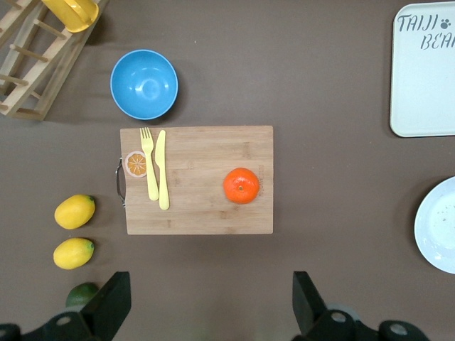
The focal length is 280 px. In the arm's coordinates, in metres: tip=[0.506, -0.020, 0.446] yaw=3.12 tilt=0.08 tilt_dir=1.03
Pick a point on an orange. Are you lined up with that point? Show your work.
Orange: at (240, 184)
Where the gripper would land: (232, 173)
Gap right in the picture ≈ 0.015 m
Gap up in the picture ≈ -0.021 m
Picture right, in the arm's axes = (cos(yaw), sin(yaw)) = (cos(3.12), sin(3.12)) = (-1.000, 0.022)
Picture up, in the arm's axes = (-sin(yaw), cos(yaw)) = (-0.022, -1.000)
Move = gap right × picture right + gap up × picture up = 0.015 × (-1.000, 0.022) + (-0.021) × (-0.022, -1.000) = (-0.015, 0.021) m
Goal = tip + move = (0.506, -0.020) + (-0.015, 0.021) = (0.491, 0.001) m
Length of the move = √((-0.015)² + 0.021²) = 0.026 m
Lined up (within 0.02 m)? 0.026 ≥ 0.02, so no
